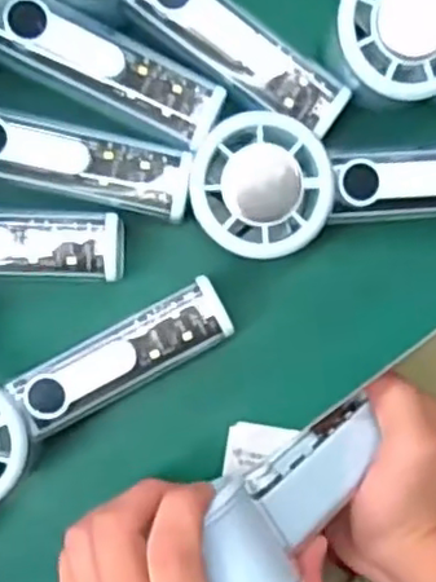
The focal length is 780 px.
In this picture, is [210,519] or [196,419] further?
[196,419]

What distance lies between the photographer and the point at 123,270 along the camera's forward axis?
0.379m

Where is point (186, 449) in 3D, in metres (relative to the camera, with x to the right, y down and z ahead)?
(-0.015, 0.079, 0.385)

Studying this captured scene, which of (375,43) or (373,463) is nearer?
(375,43)

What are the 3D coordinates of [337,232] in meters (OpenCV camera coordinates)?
(0.056, -0.027, 0.369)

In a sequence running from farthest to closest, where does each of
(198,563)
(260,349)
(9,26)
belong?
1. (260,349)
2. (9,26)
3. (198,563)

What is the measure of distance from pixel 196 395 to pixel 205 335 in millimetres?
39

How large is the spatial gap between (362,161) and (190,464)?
0.168 metres

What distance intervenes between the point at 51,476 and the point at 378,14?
255mm

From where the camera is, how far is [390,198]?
1.084ft

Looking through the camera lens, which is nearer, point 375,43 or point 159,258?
point 375,43

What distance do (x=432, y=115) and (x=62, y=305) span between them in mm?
195

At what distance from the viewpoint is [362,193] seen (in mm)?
329

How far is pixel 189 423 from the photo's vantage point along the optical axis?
0.377 m

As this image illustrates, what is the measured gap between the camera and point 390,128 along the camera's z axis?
0.364 meters

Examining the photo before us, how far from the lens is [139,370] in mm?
343

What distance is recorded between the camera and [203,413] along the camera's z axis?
374mm

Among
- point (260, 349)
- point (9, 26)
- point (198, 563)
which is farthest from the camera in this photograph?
point (260, 349)

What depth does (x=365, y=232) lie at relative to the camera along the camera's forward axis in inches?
14.62

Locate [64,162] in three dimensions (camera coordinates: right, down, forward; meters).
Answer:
(-0.064, -0.053, 0.338)

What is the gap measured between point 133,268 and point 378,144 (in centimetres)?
12.8

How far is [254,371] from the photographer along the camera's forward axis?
37.2 cm

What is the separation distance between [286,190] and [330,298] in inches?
2.94
